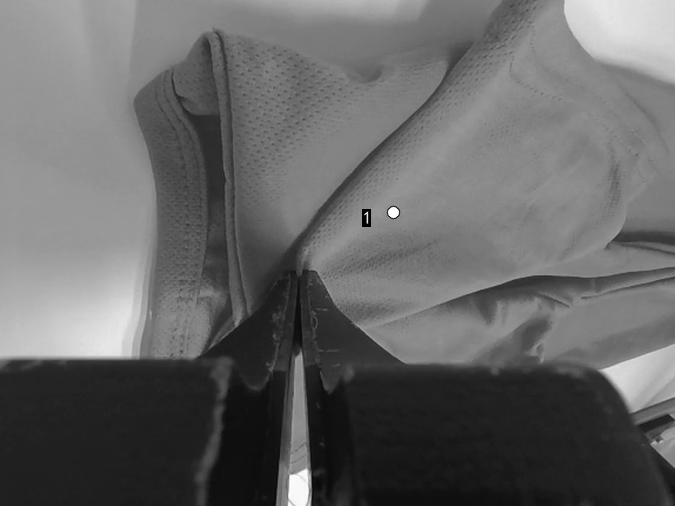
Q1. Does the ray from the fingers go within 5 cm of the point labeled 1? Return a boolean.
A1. True

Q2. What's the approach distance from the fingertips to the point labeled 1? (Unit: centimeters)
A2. 2.2 cm.

